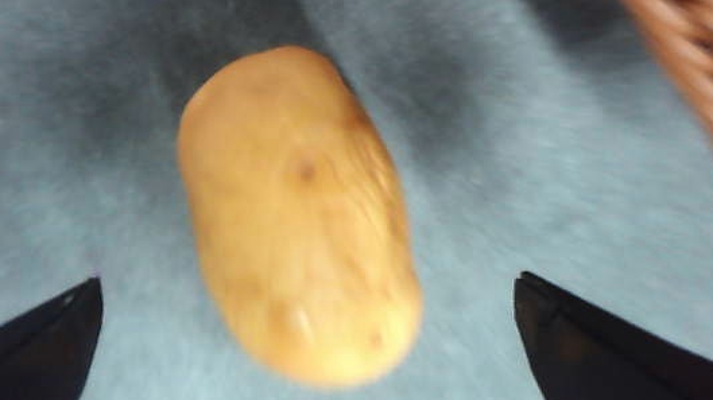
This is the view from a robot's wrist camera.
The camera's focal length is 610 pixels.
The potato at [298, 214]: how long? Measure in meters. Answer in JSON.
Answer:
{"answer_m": 0.083}
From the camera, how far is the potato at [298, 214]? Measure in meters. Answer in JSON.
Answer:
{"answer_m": 0.143}
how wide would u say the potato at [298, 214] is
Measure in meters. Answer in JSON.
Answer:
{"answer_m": 0.053}
